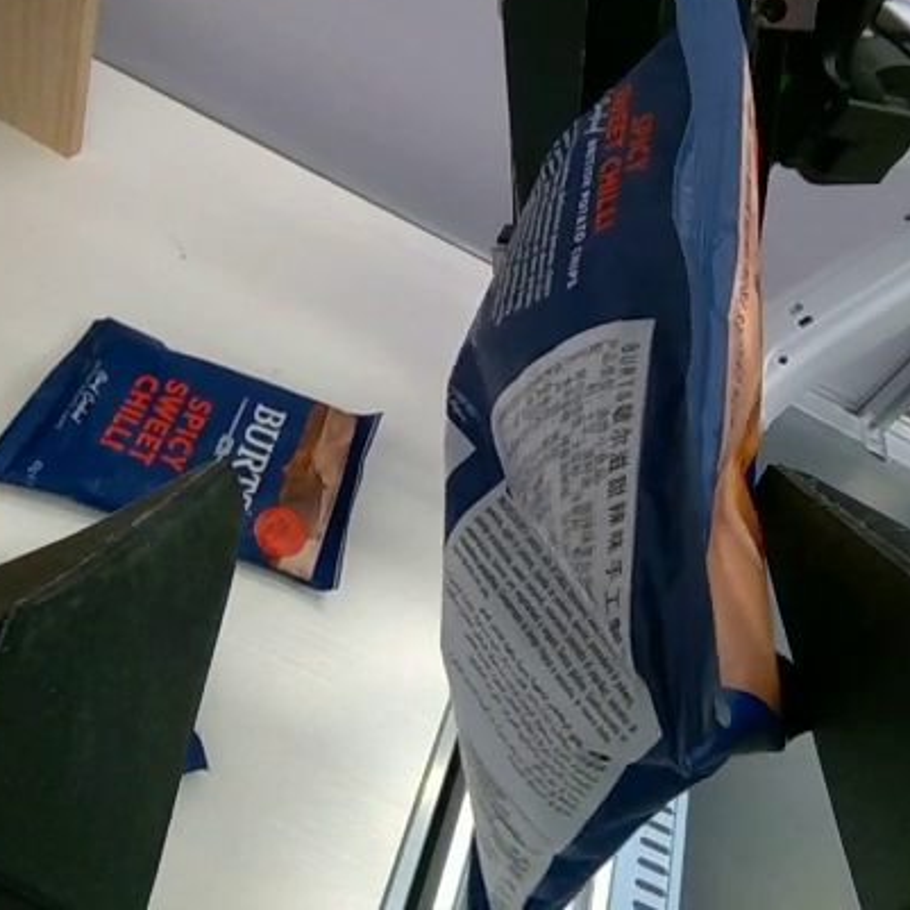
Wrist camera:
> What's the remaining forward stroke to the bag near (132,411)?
0.228 m.
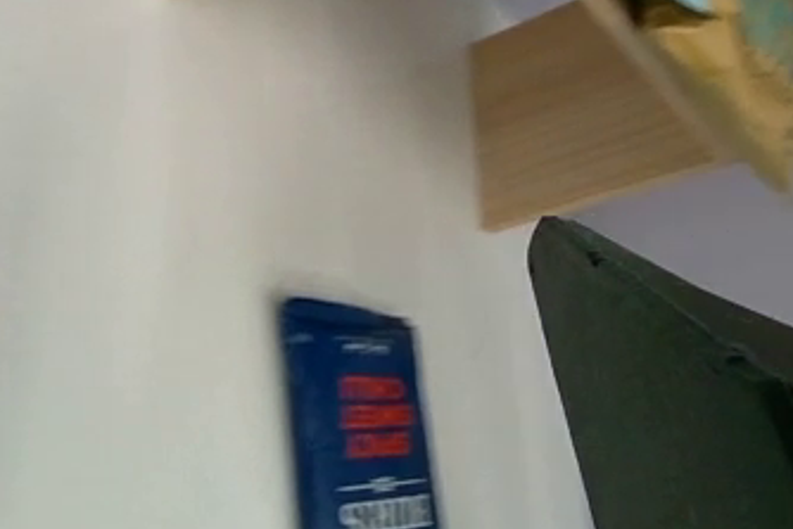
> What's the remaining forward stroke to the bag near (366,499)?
0.099 m.
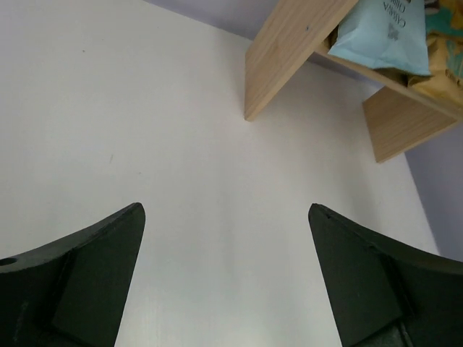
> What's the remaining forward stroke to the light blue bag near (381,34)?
0.334 m.
